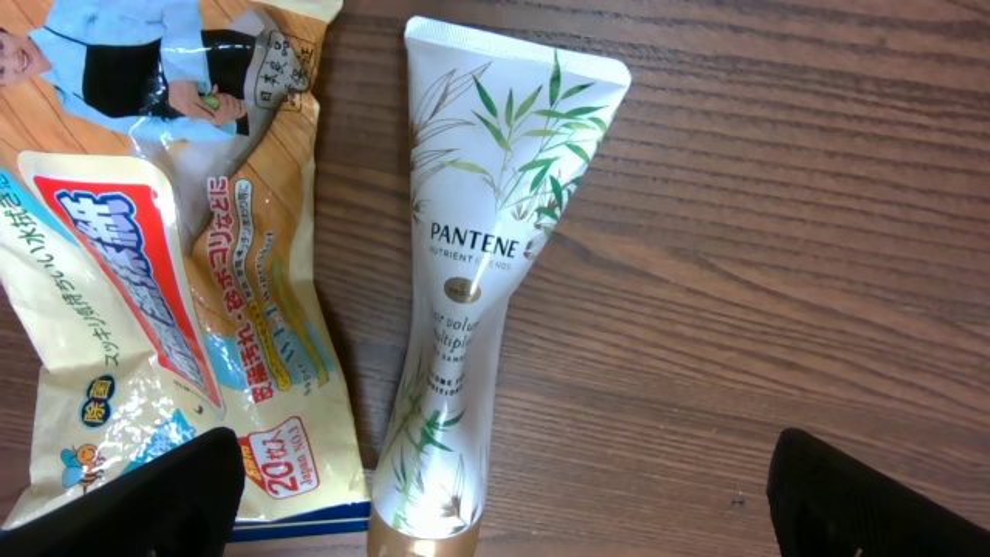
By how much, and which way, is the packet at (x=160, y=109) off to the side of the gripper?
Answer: 9.3 centimeters to the left
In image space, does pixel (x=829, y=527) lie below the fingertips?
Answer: yes
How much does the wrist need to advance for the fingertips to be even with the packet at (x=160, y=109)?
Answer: 7.4 centimeters
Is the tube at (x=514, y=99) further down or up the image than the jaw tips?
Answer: up
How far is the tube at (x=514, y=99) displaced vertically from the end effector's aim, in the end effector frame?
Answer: 5.3 centimeters up
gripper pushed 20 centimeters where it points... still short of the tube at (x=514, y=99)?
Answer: no
